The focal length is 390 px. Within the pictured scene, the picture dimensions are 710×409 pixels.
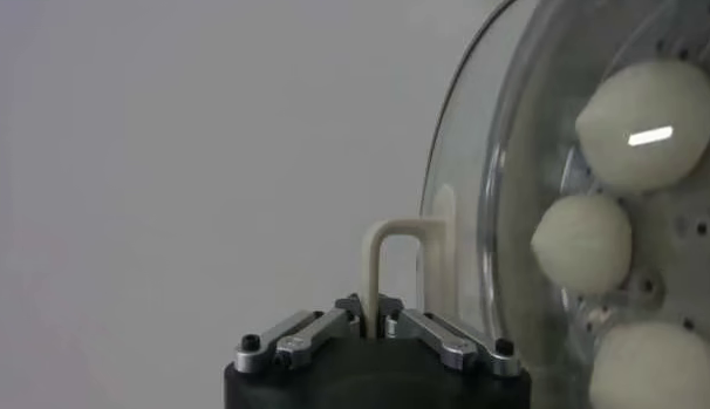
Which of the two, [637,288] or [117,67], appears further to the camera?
[117,67]

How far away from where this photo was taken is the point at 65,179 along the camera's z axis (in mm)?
495

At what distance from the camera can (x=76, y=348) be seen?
0.484m

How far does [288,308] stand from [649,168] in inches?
16.16

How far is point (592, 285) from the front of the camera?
262 millimetres

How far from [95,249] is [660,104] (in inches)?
23.17

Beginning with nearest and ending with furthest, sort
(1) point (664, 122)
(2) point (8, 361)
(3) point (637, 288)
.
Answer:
(1) point (664, 122), (3) point (637, 288), (2) point (8, 361)

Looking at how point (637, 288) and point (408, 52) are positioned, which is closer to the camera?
point (637, 288)

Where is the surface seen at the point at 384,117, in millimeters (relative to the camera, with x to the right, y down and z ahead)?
(39, -115, 513)

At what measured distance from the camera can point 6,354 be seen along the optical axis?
479 millimetres

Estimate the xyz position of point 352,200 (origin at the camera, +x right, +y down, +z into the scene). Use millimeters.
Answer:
(-4, -5, 514)

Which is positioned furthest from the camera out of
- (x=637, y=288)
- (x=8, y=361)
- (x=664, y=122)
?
(x=8, y=361)

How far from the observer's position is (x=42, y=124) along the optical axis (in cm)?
49.7

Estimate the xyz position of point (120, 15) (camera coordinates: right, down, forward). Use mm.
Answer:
(-310, -248, 501)

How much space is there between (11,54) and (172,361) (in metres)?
0.453

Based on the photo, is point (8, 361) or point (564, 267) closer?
point (564, 267)

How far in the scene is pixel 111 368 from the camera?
1.592 feet

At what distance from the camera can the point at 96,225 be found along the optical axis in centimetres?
49.4

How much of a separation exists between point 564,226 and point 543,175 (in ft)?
0.206

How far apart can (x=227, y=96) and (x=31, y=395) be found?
1.489ft

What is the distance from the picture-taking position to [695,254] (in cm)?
21.6

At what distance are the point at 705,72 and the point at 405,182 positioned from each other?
33.1 cm

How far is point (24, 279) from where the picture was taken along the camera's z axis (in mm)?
485
